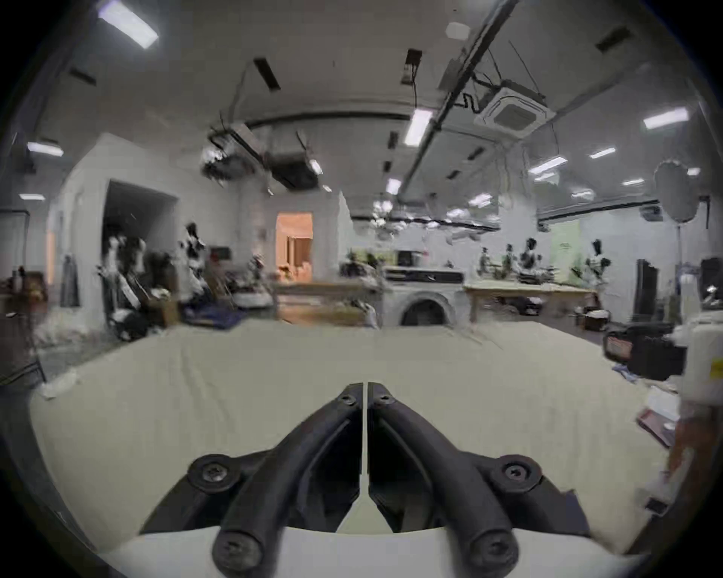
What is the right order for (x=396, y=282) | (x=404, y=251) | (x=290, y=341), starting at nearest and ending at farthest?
(x=290, y=341) < (x=396, y=282) < (x=404, y=251)

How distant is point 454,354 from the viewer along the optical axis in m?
0.67

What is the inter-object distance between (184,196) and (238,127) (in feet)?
6.70

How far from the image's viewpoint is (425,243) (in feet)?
26.41

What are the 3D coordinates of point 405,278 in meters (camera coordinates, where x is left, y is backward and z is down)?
(-0.291, -1.403, -0.076)

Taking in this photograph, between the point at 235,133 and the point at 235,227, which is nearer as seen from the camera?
the point at 235,133

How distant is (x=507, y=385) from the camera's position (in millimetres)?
442

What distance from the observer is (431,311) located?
1472 millimetres

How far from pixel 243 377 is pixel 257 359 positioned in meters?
0.12

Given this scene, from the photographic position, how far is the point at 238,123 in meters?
2.69

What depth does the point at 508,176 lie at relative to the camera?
201.93 inches

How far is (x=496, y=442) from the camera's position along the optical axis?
0.27 meters

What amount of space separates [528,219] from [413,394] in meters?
7.43

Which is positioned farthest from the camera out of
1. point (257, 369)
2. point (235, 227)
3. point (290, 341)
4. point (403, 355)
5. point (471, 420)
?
point (235, 227)

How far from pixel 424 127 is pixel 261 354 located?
4262mm

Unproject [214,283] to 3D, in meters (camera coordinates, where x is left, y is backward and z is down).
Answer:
(3.031, -3.768, -0.135)

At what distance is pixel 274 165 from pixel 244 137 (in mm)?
1406

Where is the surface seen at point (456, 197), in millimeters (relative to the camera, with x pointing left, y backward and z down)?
(-3956, -7928, -3878)

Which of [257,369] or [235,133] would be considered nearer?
[257,369]

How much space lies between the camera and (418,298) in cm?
141.8

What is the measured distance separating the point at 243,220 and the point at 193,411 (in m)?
6.28

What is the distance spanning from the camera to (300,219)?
21.456 feet

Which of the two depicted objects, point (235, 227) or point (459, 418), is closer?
point (459, 418)
